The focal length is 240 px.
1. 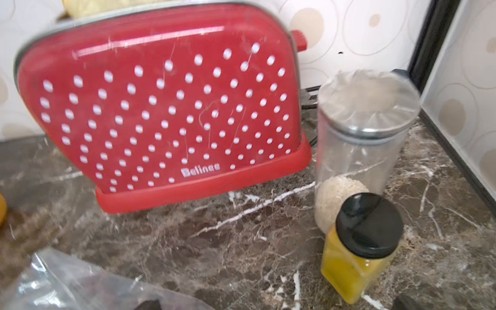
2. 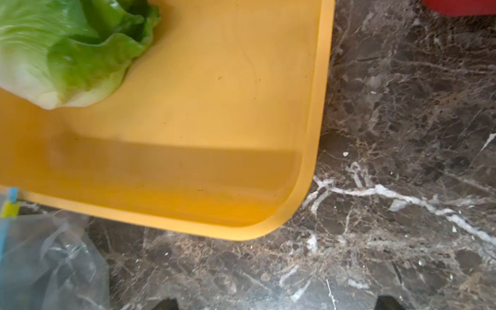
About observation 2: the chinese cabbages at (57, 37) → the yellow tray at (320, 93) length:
21.3 centimeters
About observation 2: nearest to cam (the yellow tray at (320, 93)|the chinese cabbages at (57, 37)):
the yellow tray
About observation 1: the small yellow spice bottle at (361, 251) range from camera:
14.5 centimeters
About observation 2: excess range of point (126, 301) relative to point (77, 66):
3.7 centimeters
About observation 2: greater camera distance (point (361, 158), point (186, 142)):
point (186, 142)
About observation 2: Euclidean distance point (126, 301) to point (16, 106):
23.4 centimeters
